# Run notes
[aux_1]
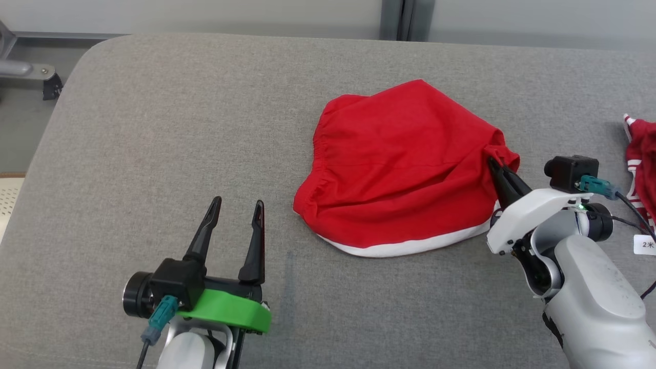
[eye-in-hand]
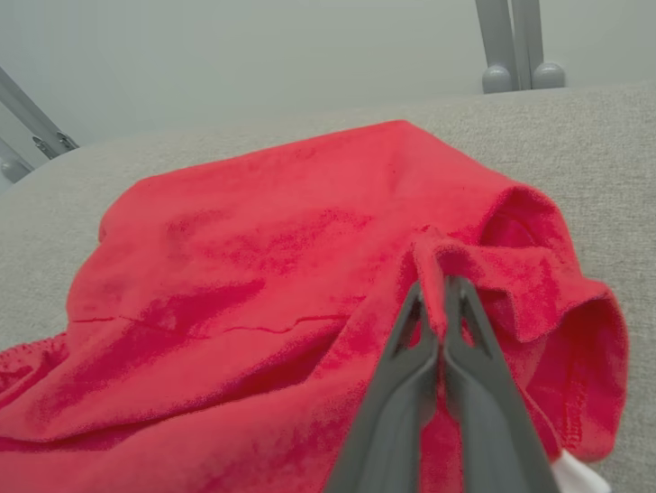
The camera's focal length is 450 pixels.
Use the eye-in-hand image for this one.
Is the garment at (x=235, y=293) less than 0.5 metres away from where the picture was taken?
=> Yes
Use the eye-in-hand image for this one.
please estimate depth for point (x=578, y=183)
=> ~0.200 metres
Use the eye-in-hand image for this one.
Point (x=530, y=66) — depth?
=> ~0.542 metres
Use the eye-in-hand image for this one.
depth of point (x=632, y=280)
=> ~0.153 metres
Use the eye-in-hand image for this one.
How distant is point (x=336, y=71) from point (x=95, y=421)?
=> ~0.625 metres
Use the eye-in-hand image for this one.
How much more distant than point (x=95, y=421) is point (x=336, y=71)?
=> ~0.519 metres
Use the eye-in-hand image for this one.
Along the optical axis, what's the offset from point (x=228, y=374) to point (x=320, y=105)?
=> ~0.595 metres
